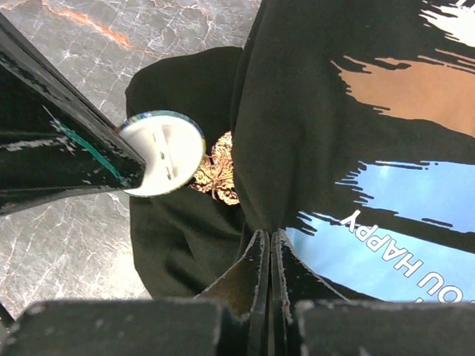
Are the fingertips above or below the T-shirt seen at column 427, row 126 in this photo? Below
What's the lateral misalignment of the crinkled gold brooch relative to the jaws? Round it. 0.03 m left
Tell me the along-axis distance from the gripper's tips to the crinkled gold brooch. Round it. Roughly 0.04 m
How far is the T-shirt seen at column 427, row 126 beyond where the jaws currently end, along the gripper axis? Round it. Roughly 0.07 m
